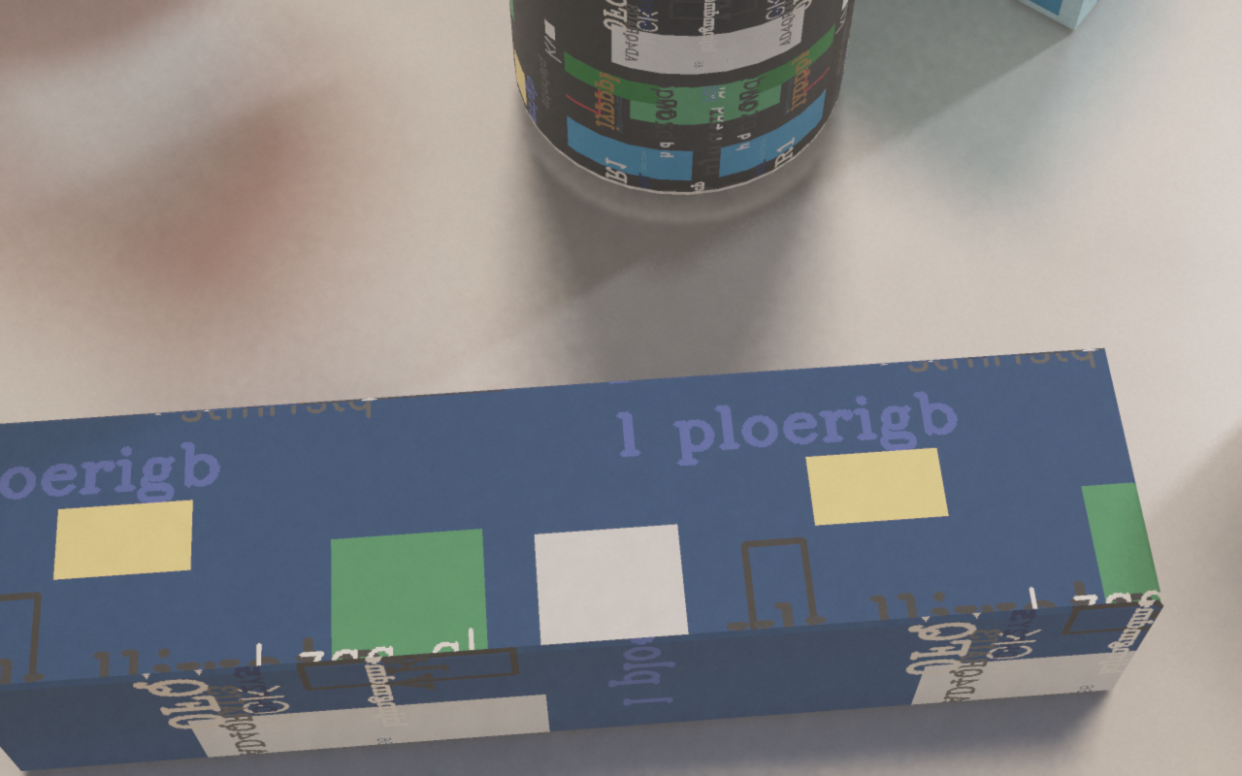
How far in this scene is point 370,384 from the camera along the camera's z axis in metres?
0.362

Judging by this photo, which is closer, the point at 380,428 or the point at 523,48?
the point at 380,428

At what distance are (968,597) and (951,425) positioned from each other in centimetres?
3.0

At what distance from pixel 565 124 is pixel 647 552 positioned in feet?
0.339

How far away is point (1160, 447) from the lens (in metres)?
0.355

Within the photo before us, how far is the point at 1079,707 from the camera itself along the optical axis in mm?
331

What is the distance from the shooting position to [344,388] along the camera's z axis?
0.361 meters

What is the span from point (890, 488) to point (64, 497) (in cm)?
13.0

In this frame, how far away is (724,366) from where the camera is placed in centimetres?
36.3

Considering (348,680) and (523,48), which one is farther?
(523,48)

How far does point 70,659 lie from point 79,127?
0.136 meters

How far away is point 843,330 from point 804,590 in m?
0.080

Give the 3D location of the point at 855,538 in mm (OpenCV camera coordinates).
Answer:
(37, 24, 304)

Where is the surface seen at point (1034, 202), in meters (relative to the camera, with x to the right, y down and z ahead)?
(0.081, -0.036, 0.381)

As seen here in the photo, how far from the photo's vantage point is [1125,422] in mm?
357

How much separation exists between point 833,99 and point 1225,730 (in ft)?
0.459

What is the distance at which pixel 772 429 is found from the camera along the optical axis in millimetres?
314

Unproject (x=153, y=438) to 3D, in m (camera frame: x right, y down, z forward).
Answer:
(-0.075, 0.008, 0.313)

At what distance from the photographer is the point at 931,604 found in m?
0.299

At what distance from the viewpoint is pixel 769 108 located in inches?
14.17

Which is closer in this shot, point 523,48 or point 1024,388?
point 1024,388
